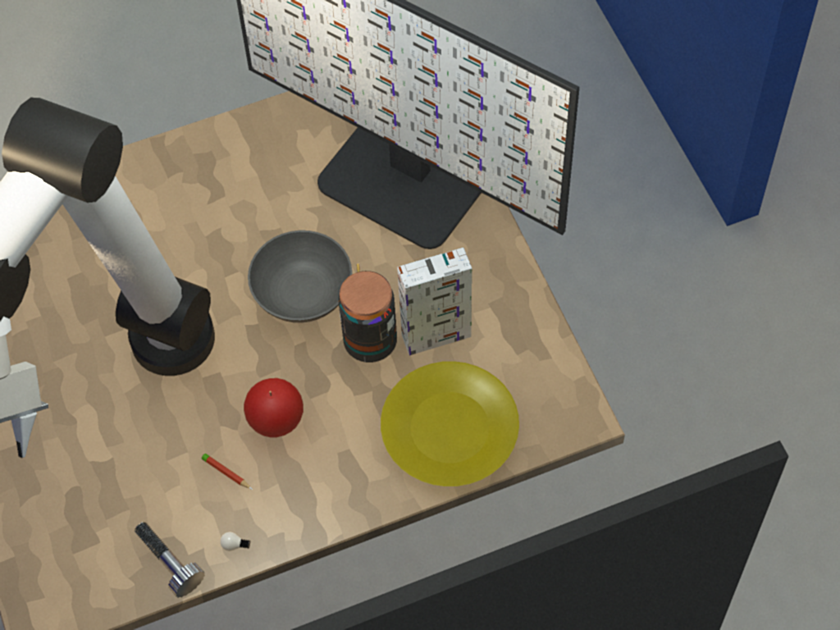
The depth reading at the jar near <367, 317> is 2.29 m.
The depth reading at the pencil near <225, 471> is 2.32 m.
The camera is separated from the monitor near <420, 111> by 2.36 m.
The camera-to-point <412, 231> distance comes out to 2.50 m.
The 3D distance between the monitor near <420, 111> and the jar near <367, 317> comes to 0.30 m.
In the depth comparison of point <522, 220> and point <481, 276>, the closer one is point <481, 276>.
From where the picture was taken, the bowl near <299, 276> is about 2.47 m away.
